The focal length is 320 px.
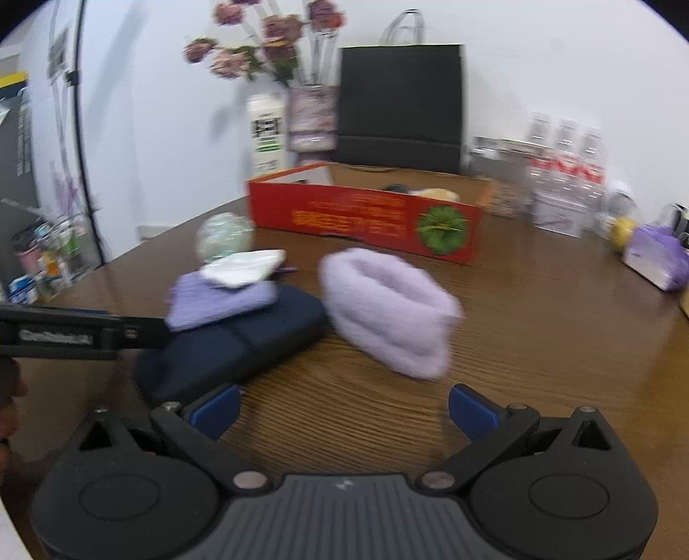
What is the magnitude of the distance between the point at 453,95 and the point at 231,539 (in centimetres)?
61.4

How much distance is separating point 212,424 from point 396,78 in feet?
2.03

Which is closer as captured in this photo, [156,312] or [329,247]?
[156,312]

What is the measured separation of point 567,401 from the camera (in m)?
0.17

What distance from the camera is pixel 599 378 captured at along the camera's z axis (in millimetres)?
184

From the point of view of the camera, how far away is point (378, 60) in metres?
0.47

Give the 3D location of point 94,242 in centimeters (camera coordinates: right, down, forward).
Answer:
(-68.6, -18.5, 65.6)

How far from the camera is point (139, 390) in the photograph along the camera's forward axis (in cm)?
15.7

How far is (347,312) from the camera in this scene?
0.20 m

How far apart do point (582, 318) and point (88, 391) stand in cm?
43.4

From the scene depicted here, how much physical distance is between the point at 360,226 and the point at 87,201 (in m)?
0.76

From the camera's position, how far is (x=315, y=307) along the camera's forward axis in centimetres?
22.1

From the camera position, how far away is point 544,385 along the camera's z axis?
18.5 centimetres

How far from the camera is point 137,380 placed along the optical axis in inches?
6.22

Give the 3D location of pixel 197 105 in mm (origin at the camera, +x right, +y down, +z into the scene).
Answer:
(-451, -621, 749)

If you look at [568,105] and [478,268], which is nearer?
[478,268]

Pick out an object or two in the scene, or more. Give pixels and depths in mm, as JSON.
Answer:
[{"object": "lilac towel", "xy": [388, 310], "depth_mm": 176}]

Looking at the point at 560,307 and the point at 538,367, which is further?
the point at 560,307
